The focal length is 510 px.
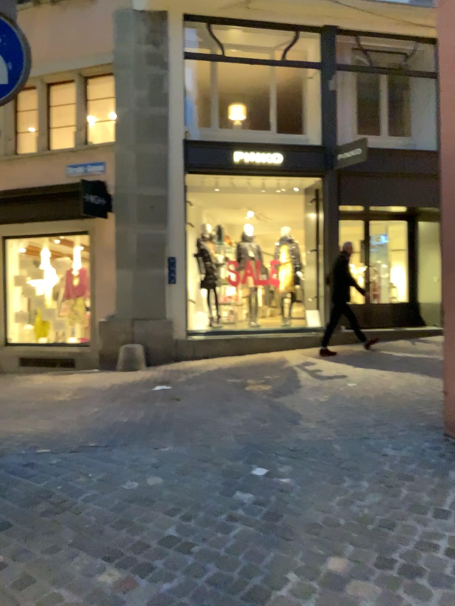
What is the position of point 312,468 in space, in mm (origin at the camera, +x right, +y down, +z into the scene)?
(500, 999, 2961)

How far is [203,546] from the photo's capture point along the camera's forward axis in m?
2.17

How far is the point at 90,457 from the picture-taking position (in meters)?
3.36

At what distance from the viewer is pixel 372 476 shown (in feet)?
9.24

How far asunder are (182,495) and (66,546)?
63 cm

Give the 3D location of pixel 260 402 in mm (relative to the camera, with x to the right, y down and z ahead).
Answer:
(309, 959, 4621)

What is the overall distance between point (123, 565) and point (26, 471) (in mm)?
1339

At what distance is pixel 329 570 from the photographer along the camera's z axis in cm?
196

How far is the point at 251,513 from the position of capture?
7.95 ft

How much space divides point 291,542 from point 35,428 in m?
2.70

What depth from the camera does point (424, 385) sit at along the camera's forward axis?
4461 mm

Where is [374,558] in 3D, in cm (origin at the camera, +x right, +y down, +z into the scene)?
(58, 104, 202)

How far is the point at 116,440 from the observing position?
370 centimetres

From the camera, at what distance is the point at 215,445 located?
3465 millimetres

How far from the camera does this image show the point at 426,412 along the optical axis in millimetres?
3834
